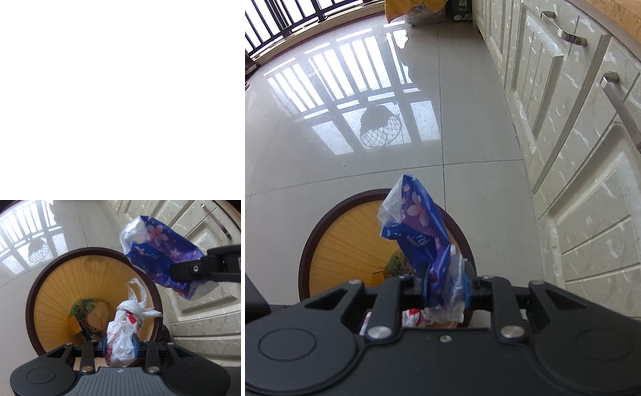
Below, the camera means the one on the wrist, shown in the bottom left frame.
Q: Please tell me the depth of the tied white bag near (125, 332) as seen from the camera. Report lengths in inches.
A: 5.1 in
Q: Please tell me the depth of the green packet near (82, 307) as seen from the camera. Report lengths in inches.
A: 14.8 in
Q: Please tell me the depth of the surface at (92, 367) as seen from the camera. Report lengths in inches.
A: 2.4 in
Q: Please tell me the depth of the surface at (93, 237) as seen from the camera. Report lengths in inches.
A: 19.7 in
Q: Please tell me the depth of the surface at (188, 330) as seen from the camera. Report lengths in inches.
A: 13.0 in
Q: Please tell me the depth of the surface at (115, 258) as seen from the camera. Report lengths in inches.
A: 8.4 in
